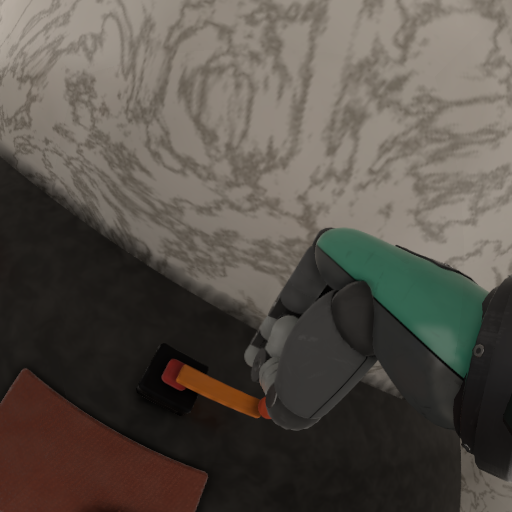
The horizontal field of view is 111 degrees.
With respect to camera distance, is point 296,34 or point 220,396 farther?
point 220,396

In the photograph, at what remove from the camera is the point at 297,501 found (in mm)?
342

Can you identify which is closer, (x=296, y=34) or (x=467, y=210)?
(x=296, y=34)

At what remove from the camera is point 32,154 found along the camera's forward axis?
50.4cm

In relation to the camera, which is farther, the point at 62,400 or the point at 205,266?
the point at 205,266

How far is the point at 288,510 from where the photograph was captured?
323 mm

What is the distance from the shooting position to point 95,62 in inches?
13.10

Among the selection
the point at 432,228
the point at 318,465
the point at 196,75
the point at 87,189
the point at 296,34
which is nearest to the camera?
the point at 296,34

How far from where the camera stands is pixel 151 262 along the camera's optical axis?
0.620 metres

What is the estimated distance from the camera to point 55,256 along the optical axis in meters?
0.425

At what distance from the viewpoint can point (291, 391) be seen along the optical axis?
0.102 metres

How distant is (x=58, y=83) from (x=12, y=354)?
1.760ft

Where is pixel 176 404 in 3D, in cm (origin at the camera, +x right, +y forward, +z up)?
(-11.7, 33.6, -21.9)

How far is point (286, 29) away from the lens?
0.262m

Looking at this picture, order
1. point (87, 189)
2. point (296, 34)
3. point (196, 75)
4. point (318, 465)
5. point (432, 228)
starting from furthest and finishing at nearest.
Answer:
point (87, 189) > point (318, 465) > point (432, 228) > point (196, 75) > point (296, 34)

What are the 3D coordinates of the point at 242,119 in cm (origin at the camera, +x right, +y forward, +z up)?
(-2.0, 36.2, 20.5)

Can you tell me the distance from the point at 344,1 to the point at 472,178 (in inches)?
12.60

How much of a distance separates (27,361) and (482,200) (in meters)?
0.789

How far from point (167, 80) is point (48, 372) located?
50.5cm

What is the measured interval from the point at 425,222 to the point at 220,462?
0.531m

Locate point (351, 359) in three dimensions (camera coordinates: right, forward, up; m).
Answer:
(0.035, 0.088, -0.038)

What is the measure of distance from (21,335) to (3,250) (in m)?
0.191

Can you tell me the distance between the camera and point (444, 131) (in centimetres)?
28.4
